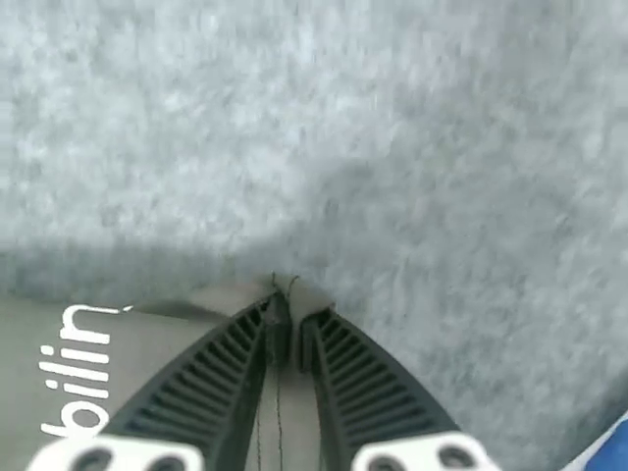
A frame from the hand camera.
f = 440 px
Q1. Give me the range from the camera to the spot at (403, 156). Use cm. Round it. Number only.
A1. 15

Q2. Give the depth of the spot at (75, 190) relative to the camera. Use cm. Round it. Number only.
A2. 14

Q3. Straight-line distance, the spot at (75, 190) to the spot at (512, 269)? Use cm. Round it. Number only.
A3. 15

